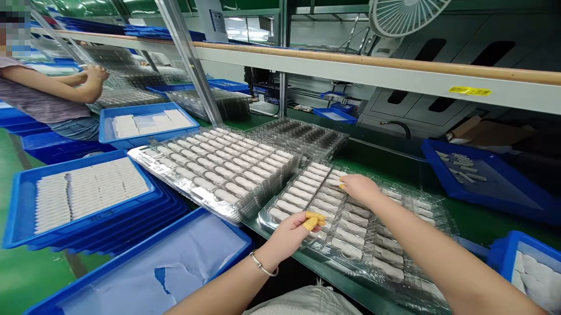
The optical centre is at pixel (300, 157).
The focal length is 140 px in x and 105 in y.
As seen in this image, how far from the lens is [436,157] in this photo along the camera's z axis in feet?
2.476

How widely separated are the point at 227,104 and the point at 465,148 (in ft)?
5.932

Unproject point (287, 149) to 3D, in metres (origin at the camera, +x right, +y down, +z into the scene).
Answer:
(-0.053, -0.043, 0.549)

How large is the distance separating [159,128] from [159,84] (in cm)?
119.1

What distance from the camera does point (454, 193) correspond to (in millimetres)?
588

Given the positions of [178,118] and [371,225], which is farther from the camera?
[178,118]

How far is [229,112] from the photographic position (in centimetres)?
97.7

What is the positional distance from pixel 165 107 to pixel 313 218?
1456 millimetres

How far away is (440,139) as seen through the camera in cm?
129.7

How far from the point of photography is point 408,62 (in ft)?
0.786

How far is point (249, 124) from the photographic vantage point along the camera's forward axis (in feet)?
3.468

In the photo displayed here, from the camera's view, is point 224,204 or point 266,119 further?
point 266,119

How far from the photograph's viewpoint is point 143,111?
0.990 m

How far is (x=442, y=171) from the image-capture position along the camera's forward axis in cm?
68.0

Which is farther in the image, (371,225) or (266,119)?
(266,119)

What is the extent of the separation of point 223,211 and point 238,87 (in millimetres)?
2137

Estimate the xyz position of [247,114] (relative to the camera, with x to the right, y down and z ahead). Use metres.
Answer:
(-0.412, -0.442, 1.060)

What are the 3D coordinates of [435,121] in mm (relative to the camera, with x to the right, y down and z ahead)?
(1189, -427, 1204)

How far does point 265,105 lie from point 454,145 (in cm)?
179.8

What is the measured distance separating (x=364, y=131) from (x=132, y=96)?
2041 mm

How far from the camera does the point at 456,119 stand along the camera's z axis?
1164 millimetres
